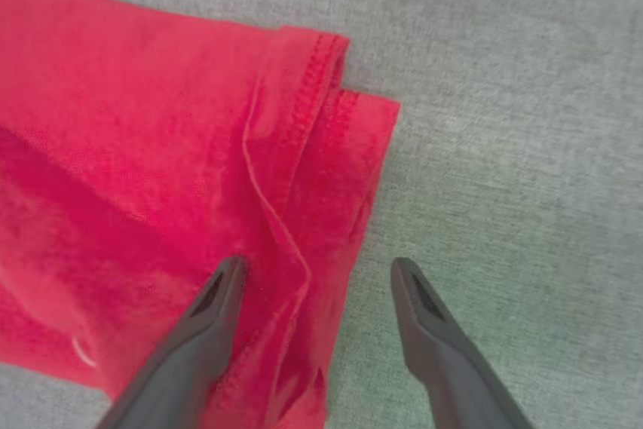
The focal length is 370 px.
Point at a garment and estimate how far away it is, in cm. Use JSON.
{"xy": [90, 141], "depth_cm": 12.9}
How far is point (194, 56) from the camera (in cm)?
12.1
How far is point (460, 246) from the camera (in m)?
0.121
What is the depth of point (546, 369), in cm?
12.1
